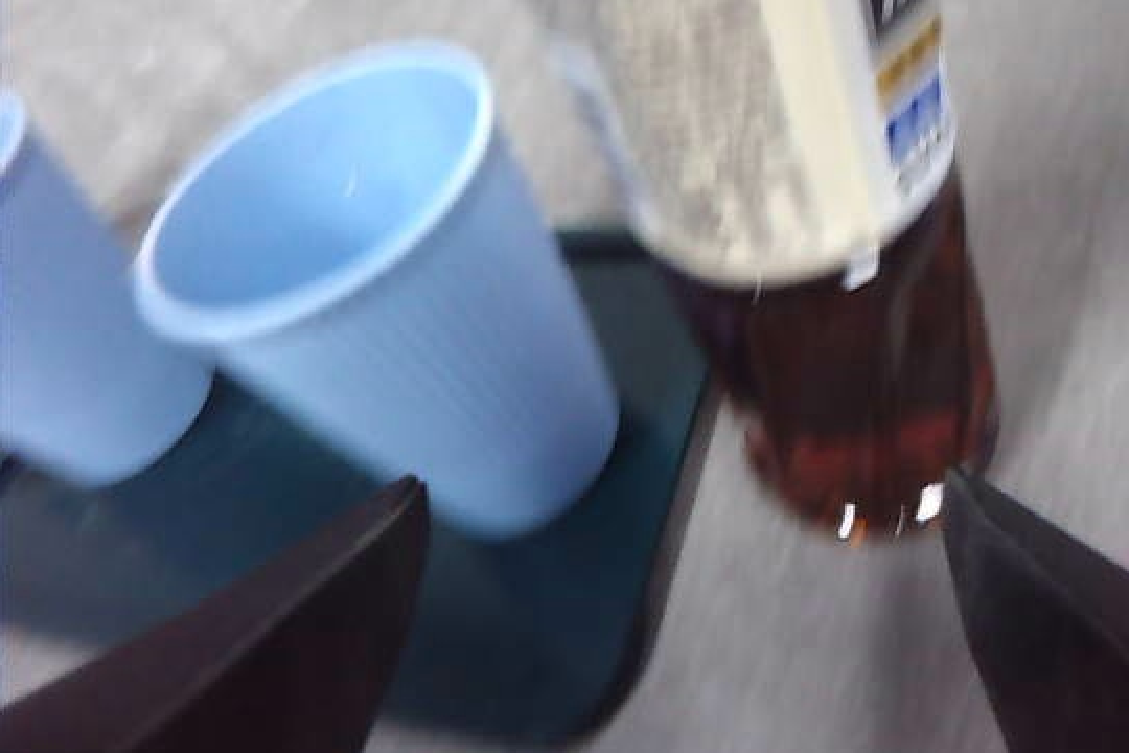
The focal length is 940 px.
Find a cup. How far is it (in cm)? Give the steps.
Pixel: (343, 229)
Edges: (228, 136), (612, 389)
Apparent size = √((612 − 228)² + (389 − 136)²) = 460 px
Physical size ≈ 11.6 cm
Distance from the camera = focal length × physical size ÷ apparent size = 940 × 11.6 ÷ 460 = 23.7 cm
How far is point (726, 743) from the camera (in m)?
0.21
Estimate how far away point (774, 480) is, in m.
0.21
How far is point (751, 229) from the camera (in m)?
0.14
